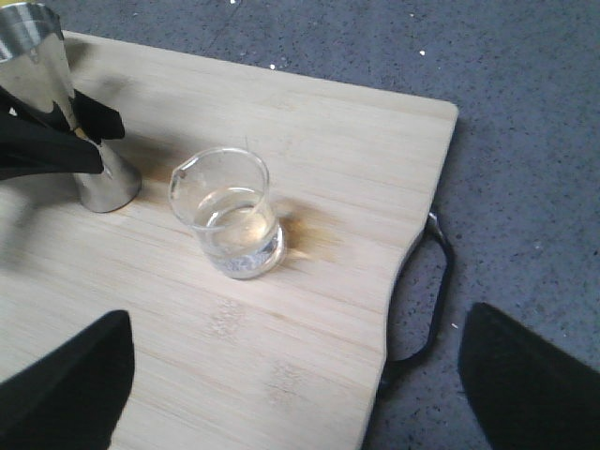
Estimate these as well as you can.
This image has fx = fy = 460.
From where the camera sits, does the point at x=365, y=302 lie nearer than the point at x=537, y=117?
yes

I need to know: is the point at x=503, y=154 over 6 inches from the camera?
yes

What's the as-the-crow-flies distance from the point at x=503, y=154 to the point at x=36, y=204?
12.1 inches

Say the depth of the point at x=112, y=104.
13.7 inches

